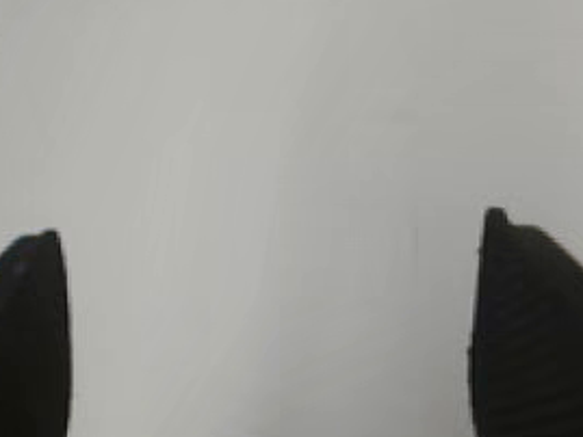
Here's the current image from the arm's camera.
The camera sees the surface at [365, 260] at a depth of 0.37 meters.
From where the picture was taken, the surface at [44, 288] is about 0.11 meters away.
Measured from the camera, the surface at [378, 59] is 0.40 meters away.
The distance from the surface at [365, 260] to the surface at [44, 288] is 0.26 meters.
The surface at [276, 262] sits 0.37 meters from the camera.
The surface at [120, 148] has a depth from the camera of 0.39 meters.
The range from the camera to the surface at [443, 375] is 0.35 meters.
